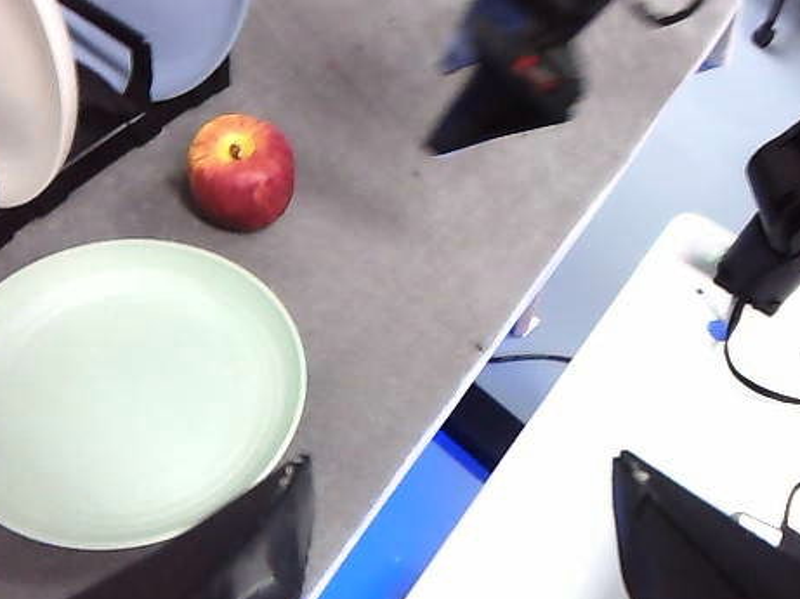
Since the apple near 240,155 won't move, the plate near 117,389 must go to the right in the image to meet it.
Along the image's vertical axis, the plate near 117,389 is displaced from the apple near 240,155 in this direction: down.
